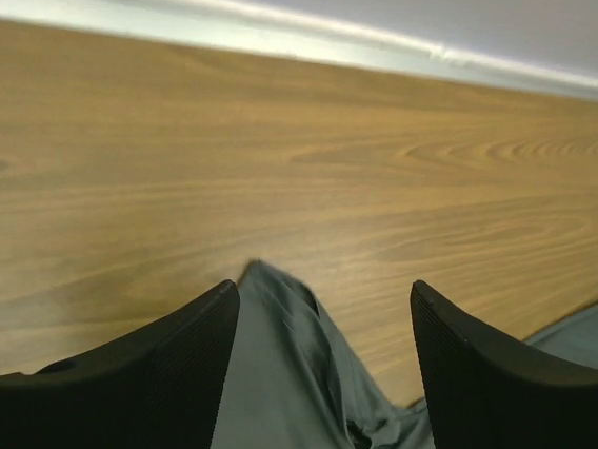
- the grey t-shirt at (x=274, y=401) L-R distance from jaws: left 0.03 m
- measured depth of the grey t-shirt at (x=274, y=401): 0.25 m
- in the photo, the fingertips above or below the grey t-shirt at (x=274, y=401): above
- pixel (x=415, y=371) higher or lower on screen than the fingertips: lower
